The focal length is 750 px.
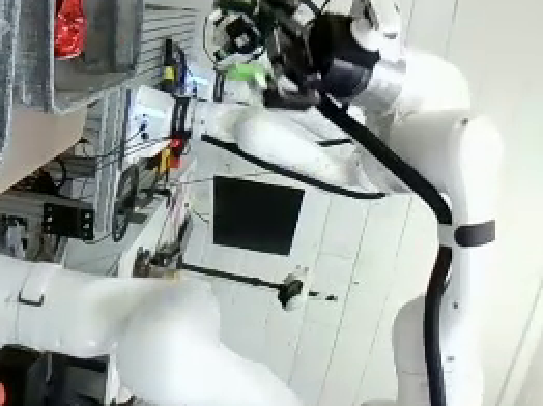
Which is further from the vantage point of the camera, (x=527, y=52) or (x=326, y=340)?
(x=326, y=340)

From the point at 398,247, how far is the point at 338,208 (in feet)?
1.22

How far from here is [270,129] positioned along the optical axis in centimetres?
202.1

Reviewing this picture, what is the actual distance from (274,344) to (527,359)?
4.622ft

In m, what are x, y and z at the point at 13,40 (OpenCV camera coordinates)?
(-0.201, -0.133, 0.565)

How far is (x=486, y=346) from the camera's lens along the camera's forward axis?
3978mm

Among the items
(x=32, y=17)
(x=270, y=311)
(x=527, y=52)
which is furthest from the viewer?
(x=270, y=311)

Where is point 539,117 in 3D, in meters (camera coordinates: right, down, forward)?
(1.358, -0.446, 3.633)

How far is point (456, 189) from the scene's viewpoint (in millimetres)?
823

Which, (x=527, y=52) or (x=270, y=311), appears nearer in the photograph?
(x=527, y=52)

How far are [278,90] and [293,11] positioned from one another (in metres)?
0.10

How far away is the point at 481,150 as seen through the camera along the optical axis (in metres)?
0.83

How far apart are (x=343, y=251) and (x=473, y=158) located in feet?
10.10

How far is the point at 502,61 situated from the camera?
359.7 cm

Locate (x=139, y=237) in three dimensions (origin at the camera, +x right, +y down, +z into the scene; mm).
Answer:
(-391, 101, 2223)

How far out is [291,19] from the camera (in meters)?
0.81

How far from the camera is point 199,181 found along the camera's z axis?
10.094 feet

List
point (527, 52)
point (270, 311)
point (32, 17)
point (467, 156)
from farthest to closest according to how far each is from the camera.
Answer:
point (270, 311) → point (527, 52) → point (467, 156) → point (32, 17)

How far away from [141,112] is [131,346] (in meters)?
1.23

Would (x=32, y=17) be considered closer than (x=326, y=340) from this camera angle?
Yes

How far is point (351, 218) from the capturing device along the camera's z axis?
3840 mm

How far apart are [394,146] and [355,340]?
127.86 inches

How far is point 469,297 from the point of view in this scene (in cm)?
83.3
